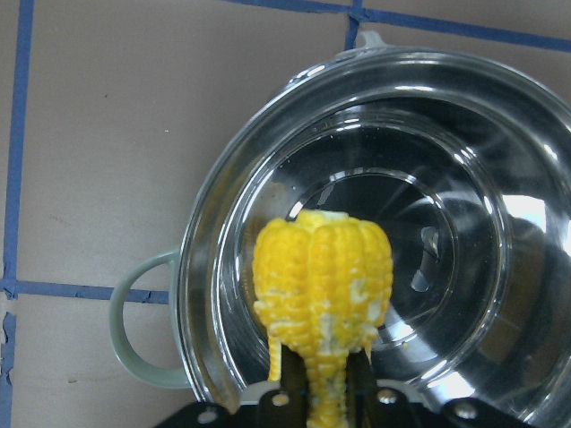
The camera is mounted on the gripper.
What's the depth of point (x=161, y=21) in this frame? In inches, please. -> That's 12.4 inches.
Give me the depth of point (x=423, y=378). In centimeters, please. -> Depth: 29.2 centimeters.
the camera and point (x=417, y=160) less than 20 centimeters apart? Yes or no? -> no
